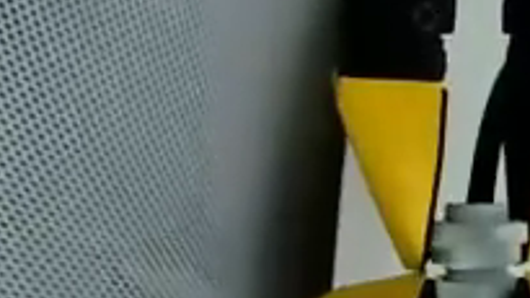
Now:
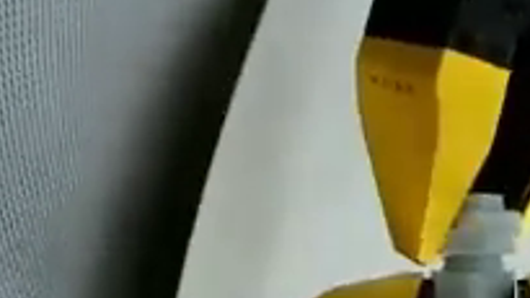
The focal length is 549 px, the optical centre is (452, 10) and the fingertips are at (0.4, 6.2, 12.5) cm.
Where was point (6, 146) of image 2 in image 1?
[148, 178]
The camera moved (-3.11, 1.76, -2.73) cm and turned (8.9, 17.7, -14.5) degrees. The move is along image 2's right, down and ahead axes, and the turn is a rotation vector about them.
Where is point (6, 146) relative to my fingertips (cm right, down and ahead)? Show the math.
Same point in image 1: (148, 178)
Lens distortion: too large to triangulate
Depth ≈ 14.7 cm
Right of the camera ≈ -16.4 cm
Down from the camera ≈ 5.0 cm
Offset = (right, down, depth) − fingertips = (-16.4, 5.0, 14.7) − (0.4, 6.2, 12.5) = (-16.8, -1.2, 2.2) cm
Is that point where the fingertips would close? no
